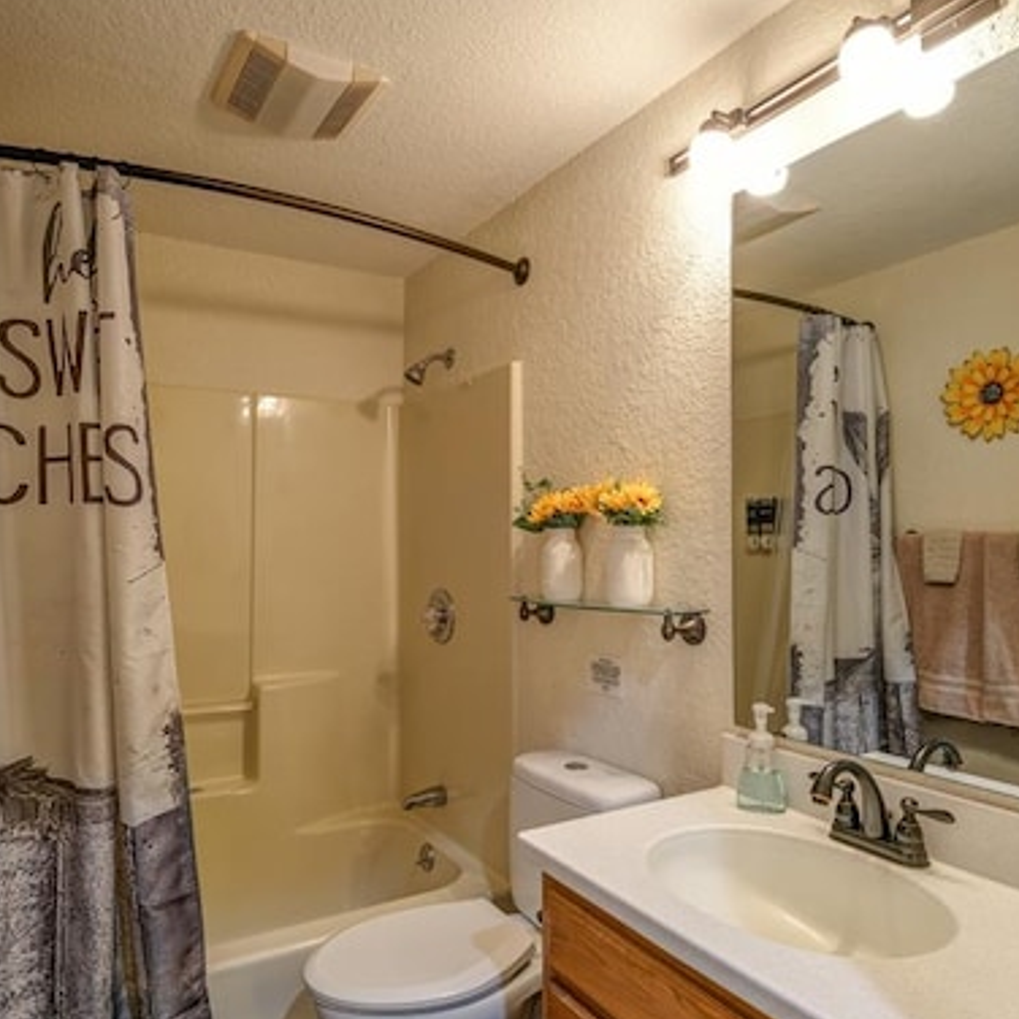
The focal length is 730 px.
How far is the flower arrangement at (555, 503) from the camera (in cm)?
180.1
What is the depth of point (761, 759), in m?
1.314
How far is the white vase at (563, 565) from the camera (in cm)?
179.2
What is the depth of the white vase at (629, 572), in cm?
162.3
